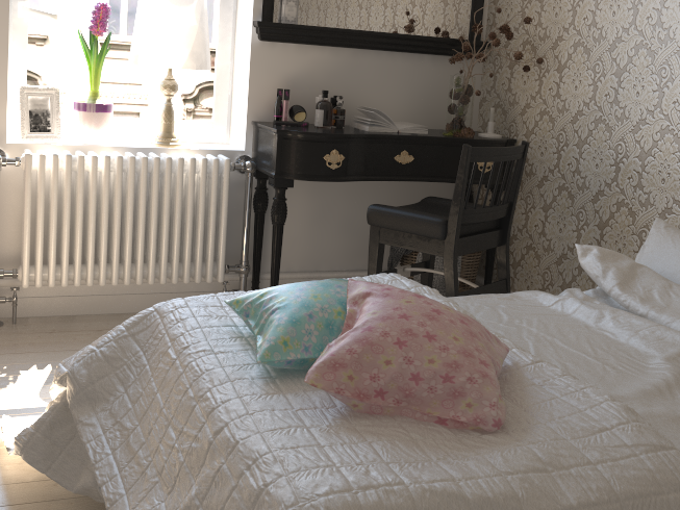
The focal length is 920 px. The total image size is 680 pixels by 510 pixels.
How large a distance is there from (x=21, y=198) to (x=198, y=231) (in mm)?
696

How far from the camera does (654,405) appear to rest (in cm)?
183

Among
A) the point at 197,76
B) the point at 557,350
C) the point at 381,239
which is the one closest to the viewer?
the point at 557,350

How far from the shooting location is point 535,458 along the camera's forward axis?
1480mm

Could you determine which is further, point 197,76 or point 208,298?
point 197,76

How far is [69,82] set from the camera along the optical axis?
3.83m

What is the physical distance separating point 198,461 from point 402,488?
1.44 ft

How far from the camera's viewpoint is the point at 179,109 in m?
4.03

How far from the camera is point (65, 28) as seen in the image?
3.78 metres

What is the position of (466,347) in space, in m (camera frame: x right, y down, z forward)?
(0.23, 0.17, 1.68)

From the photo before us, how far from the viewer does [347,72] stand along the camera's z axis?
400 cm

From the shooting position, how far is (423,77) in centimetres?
414

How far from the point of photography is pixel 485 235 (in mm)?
3419

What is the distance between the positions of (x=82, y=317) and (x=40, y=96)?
90 centimetres

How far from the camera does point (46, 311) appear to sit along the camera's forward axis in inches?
148

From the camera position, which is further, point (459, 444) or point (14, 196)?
point (14, 196)

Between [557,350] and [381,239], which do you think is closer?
[557,350]

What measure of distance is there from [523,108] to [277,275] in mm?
1281

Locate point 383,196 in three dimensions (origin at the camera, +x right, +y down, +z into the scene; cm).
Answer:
(20, -27, 421)

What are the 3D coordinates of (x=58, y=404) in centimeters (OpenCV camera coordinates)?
(-68, 36, 227)

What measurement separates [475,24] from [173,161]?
139 cm

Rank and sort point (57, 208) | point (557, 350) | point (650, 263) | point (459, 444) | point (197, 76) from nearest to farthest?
point (459, 444) → point (557, 350) → point (650, 263) → point (57, 208) → point (197, 76)

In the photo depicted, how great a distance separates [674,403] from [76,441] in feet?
4.47
